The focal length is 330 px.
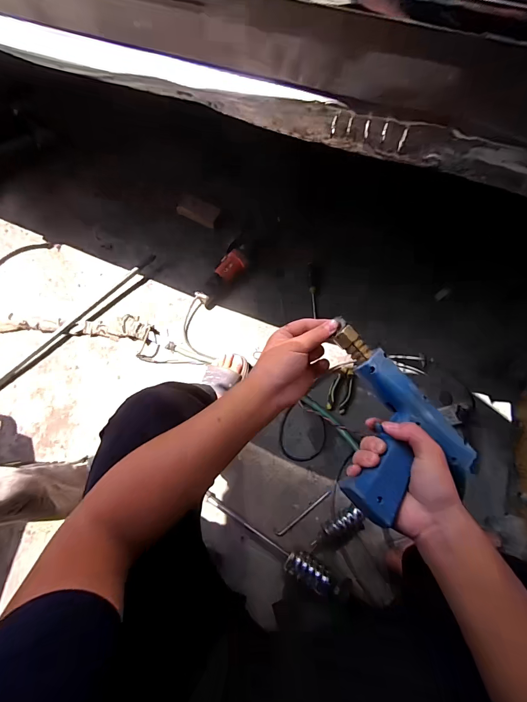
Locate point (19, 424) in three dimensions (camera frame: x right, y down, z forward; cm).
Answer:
(-68.8, 20.8, 92.6)

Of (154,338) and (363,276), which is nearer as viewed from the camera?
(154,338)

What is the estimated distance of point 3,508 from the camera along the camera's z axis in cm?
44.1

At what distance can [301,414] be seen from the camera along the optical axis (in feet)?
3.07

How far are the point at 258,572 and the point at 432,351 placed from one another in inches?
31.29

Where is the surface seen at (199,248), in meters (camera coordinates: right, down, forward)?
(-0.226, -0.362, 1.179)

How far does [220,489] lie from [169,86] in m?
0.84

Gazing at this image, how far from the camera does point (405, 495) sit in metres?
0.36

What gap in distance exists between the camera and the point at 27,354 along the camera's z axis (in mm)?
988

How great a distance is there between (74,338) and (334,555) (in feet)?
3.15

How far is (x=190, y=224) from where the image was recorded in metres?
1.21

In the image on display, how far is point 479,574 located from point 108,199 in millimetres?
1379

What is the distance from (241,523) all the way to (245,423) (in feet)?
1.86

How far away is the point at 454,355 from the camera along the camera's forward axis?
1.03m

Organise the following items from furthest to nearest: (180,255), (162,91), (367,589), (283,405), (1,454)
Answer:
(180,255) → (1,454) → (367,589) → (162,91) → (283,405)

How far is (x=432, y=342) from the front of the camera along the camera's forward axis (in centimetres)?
105.2

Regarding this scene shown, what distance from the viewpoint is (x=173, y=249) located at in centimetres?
117.0

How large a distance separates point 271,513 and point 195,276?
0.77 meters

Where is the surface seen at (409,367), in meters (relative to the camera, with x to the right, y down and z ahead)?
(0.427, 0.049, 0.989)

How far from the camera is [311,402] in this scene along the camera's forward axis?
3.079 ft

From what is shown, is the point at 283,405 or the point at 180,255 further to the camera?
the point at 180,255

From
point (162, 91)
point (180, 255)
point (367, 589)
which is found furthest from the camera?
point (180, 255)

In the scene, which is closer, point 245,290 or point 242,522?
point 242,522
